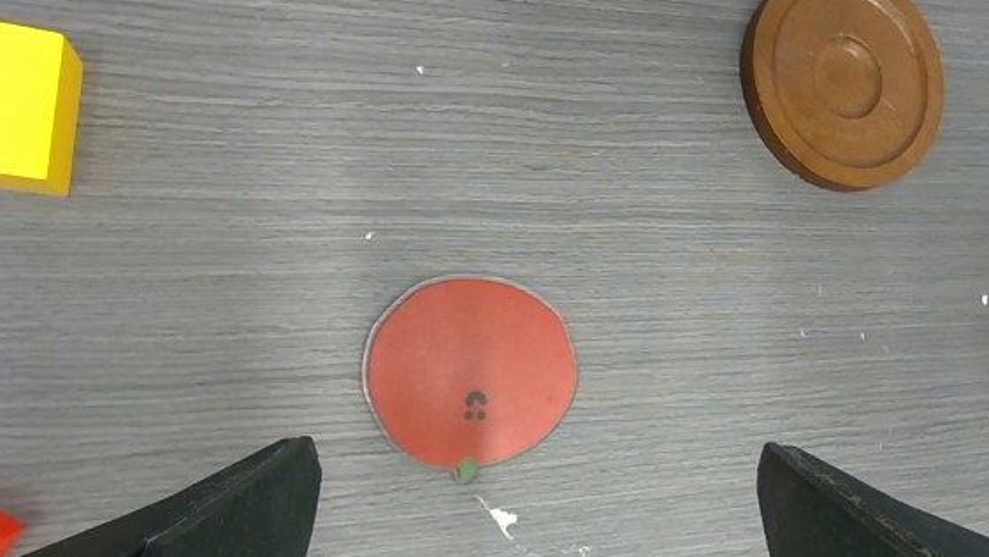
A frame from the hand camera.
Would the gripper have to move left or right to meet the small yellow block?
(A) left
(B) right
(A) left
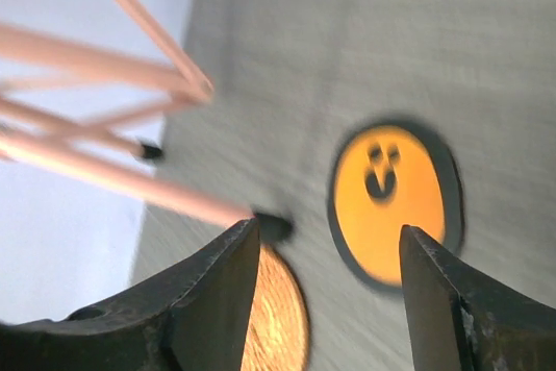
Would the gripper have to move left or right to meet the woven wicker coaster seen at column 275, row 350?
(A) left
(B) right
(A) left
